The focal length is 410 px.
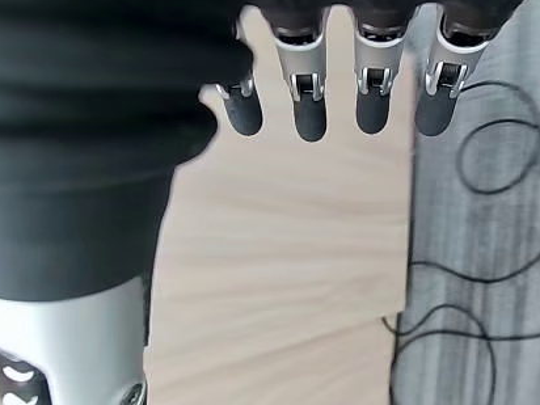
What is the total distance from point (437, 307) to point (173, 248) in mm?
519

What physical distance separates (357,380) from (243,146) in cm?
43.8

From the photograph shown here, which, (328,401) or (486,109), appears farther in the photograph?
(486,109)

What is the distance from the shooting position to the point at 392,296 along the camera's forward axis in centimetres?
70.9

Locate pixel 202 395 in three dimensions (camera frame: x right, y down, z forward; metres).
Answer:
(-0.067, 0.192, 0.405)

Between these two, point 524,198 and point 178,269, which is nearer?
point 178,269

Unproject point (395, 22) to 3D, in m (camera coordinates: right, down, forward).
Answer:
(0.037, -0.053, 0.125)

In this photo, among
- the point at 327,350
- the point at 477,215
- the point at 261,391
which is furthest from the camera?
the point at 477,215

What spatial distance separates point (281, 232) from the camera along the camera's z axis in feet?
1.551

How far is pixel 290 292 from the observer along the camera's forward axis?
48.9 cm

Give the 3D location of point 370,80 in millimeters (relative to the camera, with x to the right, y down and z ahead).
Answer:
(40, -48, 164)

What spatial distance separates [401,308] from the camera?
739 mm

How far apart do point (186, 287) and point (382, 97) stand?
0.895 ft

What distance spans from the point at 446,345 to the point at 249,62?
73.0 centimetres

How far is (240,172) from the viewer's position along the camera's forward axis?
42.7 centimetres

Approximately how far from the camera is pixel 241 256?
1.409ft

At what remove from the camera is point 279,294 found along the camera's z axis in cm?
47.7

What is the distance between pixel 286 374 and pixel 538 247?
1.381 feet

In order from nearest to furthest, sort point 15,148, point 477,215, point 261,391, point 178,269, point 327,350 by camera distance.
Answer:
point 15,148 → point 178,269 → point 261,391 → point 327,350 → point 477,215

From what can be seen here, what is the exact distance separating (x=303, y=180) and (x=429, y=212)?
331 mm

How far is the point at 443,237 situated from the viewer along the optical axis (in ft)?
2.298

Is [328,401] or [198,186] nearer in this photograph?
[198,186]

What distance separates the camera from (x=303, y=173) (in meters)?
0.501
